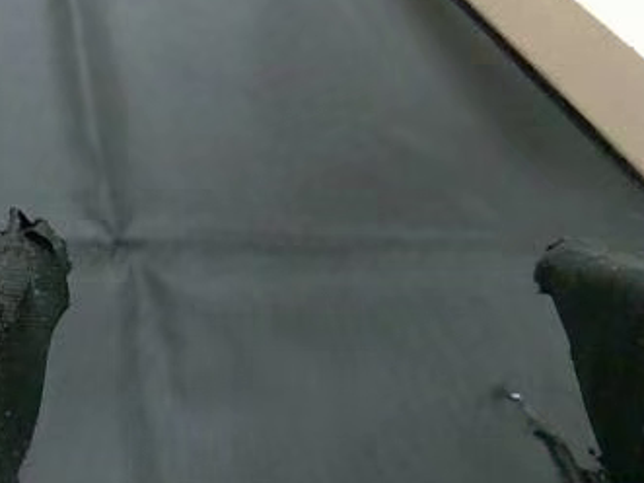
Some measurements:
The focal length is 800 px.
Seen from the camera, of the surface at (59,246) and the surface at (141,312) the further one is the surface at (141,312).
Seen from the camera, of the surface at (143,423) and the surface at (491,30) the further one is the surface at (491,30).
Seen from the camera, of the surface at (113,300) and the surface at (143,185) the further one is the surface at (143,185).
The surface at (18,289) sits 0.084 meters from the camera.
